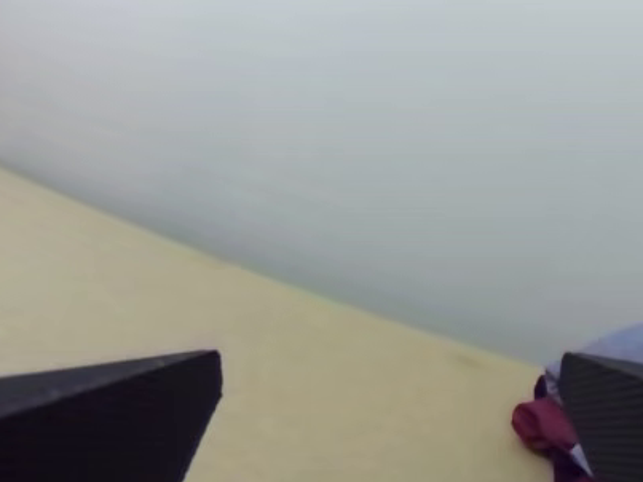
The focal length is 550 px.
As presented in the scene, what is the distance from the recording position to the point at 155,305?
48.5cm

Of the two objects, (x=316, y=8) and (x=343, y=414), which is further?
(x=316, y=8)

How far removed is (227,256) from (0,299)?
32.7 centimetres

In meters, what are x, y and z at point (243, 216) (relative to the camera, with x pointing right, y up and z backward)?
(-0.098, 0.030, -0.680)

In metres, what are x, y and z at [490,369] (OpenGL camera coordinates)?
(0.161, -0.126, -0.504)

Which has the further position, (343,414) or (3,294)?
(3,294)

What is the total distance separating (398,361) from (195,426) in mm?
410

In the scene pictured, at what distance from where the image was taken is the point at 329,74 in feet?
2.034

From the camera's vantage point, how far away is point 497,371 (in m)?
0.502

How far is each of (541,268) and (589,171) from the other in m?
0.121

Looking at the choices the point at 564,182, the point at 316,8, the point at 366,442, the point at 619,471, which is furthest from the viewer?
the point at 316,8

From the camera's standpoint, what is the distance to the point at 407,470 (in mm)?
329

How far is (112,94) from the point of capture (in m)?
0.724

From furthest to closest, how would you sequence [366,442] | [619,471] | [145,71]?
[145,71]
[366,442]
[619,471]

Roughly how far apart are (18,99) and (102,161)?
0.758ft

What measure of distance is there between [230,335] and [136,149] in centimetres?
37.2

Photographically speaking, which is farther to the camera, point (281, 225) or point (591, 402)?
point (281, 225)

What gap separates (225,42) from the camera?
657 millimetres

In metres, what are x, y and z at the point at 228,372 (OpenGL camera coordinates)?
(-0.071, -0.099, -0.403)

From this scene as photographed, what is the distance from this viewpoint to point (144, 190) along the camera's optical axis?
2.375 feet

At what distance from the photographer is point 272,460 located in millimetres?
314

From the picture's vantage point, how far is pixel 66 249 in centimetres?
55.2

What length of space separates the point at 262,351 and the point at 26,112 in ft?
2.056
